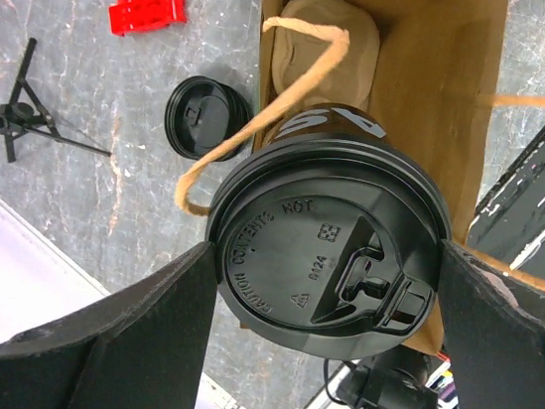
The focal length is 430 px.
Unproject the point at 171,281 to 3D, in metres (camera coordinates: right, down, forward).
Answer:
(-0.024, 0.019, 0.110)

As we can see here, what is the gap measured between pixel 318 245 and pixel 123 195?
1.739ft

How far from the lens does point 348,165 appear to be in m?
0.137

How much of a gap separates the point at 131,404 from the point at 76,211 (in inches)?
25.12

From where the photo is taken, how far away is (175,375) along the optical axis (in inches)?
4.27

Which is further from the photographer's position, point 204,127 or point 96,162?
point 96,162

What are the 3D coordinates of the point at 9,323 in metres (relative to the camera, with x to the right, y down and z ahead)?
(-0.366, 0.167, 0.660)

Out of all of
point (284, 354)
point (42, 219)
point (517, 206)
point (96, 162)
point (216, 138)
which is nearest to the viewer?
point (517, 206)

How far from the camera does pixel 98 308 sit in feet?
0.316

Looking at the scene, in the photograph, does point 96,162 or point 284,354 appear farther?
point 96,162

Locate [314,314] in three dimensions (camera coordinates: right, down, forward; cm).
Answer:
(1.5, 3.8, 15.0)

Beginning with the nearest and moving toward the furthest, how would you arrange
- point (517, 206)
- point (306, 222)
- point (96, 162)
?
point (306, 222) < point (517, 206) < point (96, 162)

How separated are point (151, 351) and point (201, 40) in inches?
19.16

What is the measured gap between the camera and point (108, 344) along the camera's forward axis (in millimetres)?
78

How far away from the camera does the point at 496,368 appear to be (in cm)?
8.7

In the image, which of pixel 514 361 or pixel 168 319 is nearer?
pixel 514 361

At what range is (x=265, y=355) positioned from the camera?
58.9 cm

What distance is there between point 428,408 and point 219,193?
0.329 metres

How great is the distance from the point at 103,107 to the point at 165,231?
0.185 metres

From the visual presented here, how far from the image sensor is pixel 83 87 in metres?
0.612

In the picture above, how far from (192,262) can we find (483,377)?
8.1 centimetres

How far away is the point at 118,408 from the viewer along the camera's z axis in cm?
8.2

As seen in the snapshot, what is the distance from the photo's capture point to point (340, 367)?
53.7 cm
